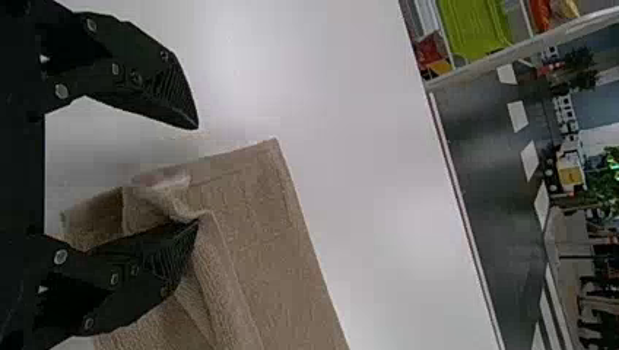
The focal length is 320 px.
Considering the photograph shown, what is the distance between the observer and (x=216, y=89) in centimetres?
24.8

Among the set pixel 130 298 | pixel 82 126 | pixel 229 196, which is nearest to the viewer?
pixel 130 298

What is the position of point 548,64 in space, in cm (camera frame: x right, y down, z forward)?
(803.4, -367.0, 1053.6)

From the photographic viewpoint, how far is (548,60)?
34.690 ft

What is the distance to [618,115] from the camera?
950.9 cm

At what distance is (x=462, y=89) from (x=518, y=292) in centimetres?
246.9

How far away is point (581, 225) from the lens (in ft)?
24.204

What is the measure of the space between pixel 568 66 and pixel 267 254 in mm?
13656

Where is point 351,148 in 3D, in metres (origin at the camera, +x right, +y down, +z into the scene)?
(0.048, -0.030, 0.366)

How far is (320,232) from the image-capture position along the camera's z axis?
11.81 inches

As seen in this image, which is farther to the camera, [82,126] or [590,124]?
[590,124]

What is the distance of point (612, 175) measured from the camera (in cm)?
700.2

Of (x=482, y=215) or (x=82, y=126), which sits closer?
(x=82, y=126)

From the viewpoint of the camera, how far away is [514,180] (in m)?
4.753

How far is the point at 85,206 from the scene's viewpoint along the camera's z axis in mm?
174

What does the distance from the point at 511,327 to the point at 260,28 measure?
12.983 ft

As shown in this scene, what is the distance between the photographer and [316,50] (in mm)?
354

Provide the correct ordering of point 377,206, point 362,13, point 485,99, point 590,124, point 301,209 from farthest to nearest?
point 590,124
point 485,99
point 362,13
point 377,206
point 301,209

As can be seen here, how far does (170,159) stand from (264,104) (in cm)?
10.3

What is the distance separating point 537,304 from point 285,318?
522.3cm

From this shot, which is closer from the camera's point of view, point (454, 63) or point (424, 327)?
point (424, 327)

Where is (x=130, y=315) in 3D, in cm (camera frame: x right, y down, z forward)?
(-7.3, 5.8, 12.8)

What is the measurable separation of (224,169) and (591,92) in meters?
13.463
